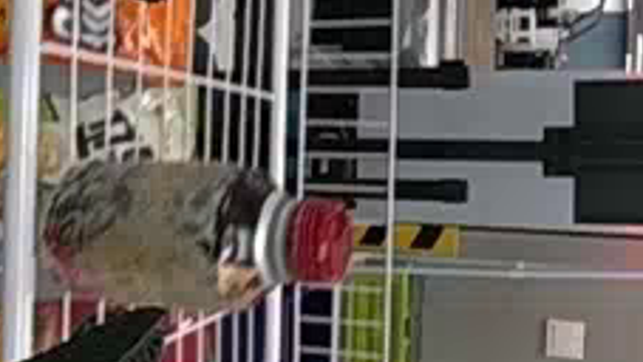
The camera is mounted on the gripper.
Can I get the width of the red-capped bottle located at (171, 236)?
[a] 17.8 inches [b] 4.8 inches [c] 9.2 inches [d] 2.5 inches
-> d
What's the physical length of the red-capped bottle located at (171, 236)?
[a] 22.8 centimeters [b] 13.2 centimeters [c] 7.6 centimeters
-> b
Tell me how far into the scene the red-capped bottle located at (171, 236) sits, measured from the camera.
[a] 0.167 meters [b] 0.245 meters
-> b
